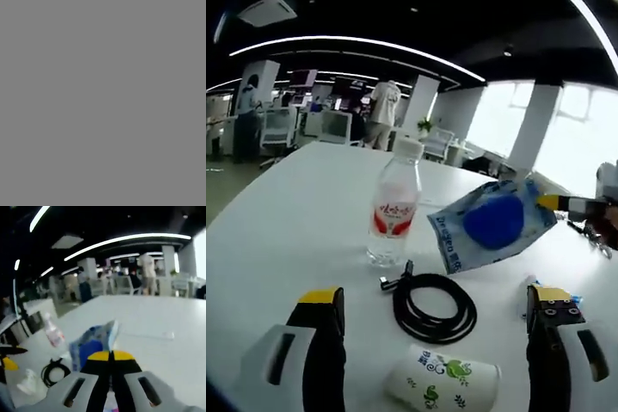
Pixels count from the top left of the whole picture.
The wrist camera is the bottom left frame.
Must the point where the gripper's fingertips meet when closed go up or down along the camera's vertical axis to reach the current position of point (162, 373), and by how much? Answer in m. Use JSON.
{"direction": "down", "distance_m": 0.122}

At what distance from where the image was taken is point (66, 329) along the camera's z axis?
49.2cm

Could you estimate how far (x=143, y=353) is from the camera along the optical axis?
0.255 metres

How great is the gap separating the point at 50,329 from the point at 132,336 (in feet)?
1.014

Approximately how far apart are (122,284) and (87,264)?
359.9 centimetres

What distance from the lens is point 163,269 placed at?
3.905m

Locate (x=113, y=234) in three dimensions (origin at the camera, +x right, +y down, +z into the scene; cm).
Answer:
(34.0, -310.6, 281.6)

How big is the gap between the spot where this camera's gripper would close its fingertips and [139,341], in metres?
0.230

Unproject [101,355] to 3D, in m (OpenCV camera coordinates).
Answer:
(-0.002, 0.050, 0.089)

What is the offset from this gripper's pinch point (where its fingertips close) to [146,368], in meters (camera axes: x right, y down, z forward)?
(0.099, 0.116, 0.073)

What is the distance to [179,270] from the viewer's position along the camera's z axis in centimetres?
335.4

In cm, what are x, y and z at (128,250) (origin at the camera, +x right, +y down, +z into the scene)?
(142.3, -351.3, 448.0)

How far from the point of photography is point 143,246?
3998mm

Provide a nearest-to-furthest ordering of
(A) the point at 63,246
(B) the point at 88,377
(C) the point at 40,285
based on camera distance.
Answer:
(B) the point at 88,377 → (A) the point at 63,246 → (C) the point at 40,285

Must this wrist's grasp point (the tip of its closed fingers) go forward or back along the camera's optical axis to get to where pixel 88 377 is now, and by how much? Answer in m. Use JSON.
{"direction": "back", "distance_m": 0.075}

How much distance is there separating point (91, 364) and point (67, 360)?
278mm

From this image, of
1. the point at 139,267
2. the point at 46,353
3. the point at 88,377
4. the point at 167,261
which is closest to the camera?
the point at 88,377

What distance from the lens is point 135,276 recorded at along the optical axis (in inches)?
78.23

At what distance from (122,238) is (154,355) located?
13.777 ft

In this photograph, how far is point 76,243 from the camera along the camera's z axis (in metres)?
2.612

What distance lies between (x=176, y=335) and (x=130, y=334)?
0.205 meters

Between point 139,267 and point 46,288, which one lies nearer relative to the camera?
point 139,267

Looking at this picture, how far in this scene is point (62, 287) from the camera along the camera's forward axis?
4929 millimetres

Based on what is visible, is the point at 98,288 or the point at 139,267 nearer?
the point at 139,267

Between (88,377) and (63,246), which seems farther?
(63,246)

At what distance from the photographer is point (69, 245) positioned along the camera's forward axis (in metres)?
2.653

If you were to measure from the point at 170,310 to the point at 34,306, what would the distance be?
2176 millimetres
